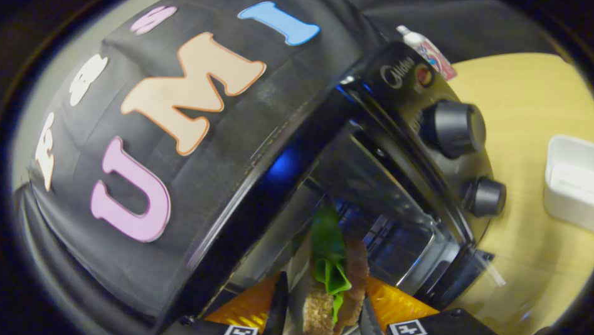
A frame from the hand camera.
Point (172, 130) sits 479 mm from the camera.
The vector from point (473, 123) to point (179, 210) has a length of 618 mm.
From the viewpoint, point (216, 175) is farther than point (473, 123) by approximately 455 mm.
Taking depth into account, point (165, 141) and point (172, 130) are 39 mm apart.
